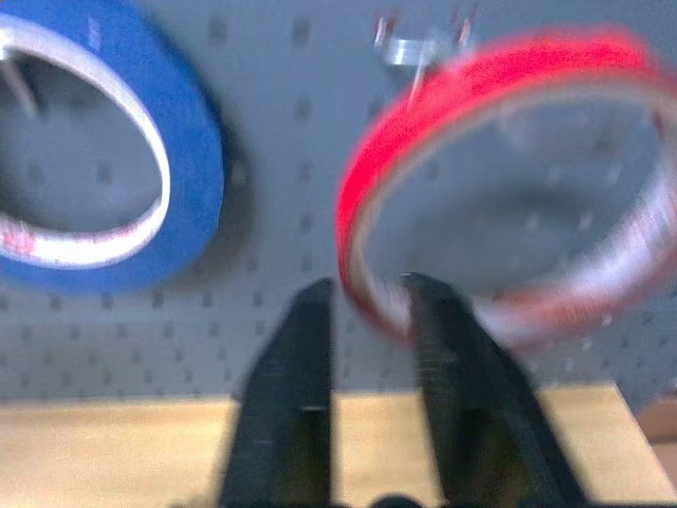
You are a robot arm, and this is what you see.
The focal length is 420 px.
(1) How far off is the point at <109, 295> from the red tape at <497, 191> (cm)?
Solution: 17.8 cm
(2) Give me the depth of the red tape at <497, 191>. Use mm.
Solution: 165 mm
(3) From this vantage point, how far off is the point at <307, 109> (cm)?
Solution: 14.2 cm
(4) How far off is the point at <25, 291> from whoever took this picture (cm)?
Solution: 18.7 cm
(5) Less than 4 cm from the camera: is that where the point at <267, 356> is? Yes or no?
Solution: no
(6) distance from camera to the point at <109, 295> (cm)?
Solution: 19.3 cm
